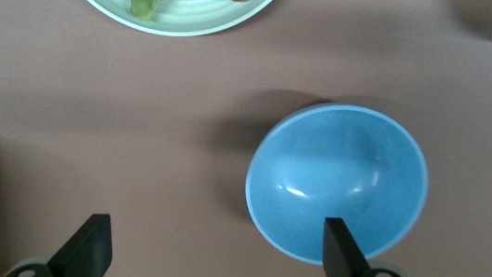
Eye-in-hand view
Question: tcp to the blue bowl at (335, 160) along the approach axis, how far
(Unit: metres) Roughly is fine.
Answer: The approach depth from the fingertips to the blue bowl at (335, 160) is about 0.15 m.

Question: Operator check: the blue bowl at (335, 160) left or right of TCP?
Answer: To grasp the blue bowl at (335, 160), the jaws have to slide right.

